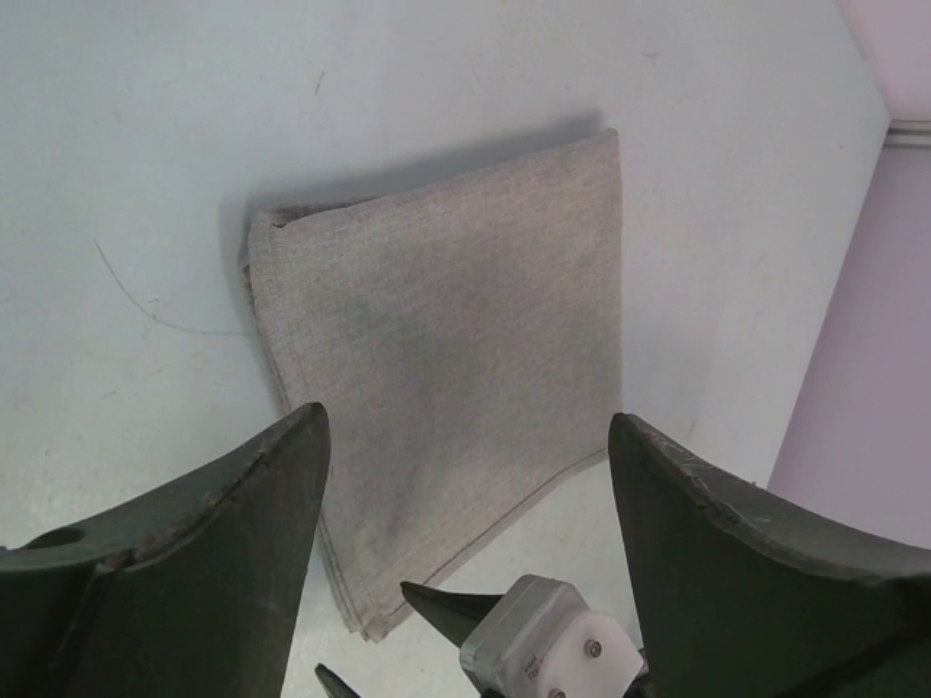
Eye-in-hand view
**Question:** you're the gripper. is the light grey napkin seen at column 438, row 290 less than 10 centimetres from your fingertips? Write 1 for yes and 0 for no.
**Answer:** 0

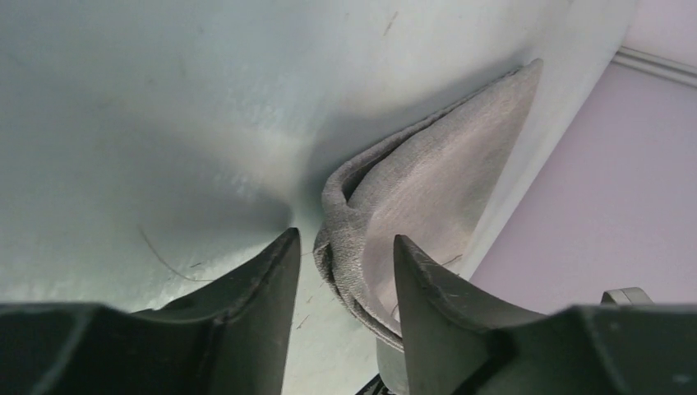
**Question:** you're the gripper. is the light grey napkin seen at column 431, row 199 less than 22 centimetres from your fingertips? Write 1 for yes and 0 for no.
**Answer:** 1

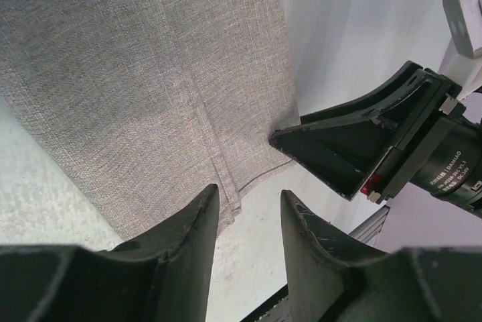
**Question:** you're the gripper. is the cloth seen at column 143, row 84 less than 20 centimetres from your fingertips? Write 1 for yes and 0 for no.
**Answer:** 1

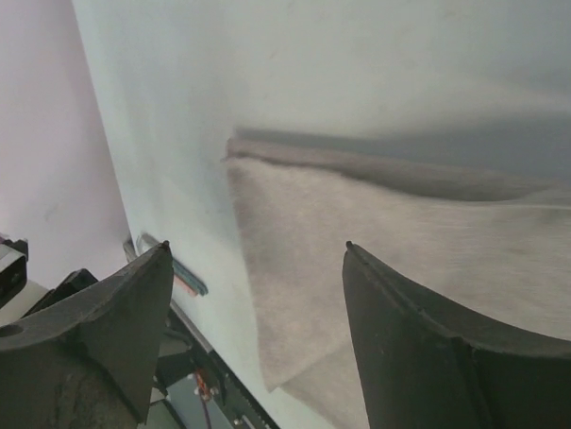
**Question:** you're the gripper. is the cloth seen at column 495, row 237 less than 20 centimetres from your fingertips? Write 1 for yes and 0 for no.
**Answer:** 1

